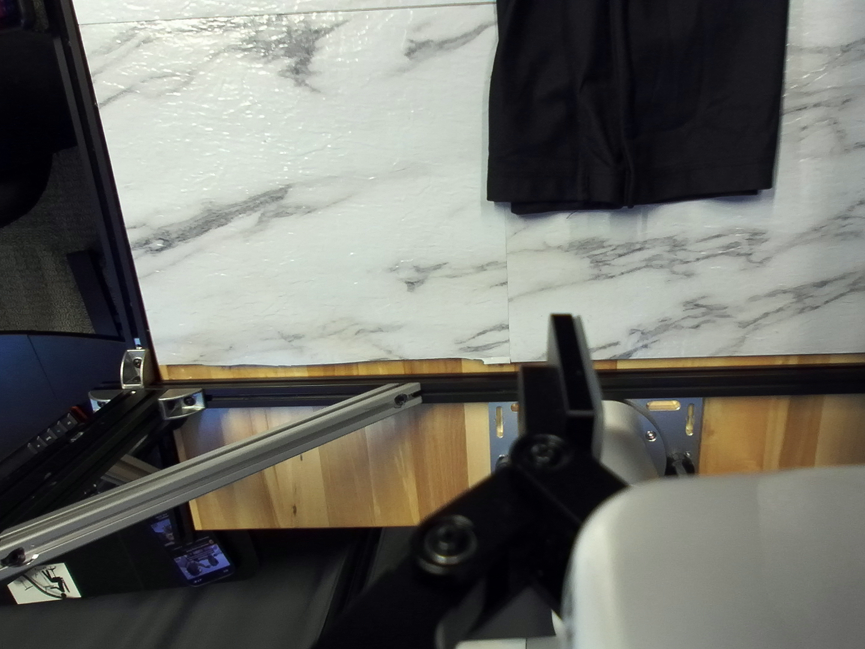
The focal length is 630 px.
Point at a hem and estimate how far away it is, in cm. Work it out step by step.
Position in the image: (639, 193)
Opposite edges: (487, 189), (773, 182)
Size in the image = √((773 - 487)² + (189 - 182)²) = 286 px
True size ≈ 21.2 cm
Distance = focal length · true size / size in the image = 630 · 21.2 / 286 = 46.7 cm
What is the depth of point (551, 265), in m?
0.512
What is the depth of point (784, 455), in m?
0.570
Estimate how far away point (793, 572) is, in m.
0.067
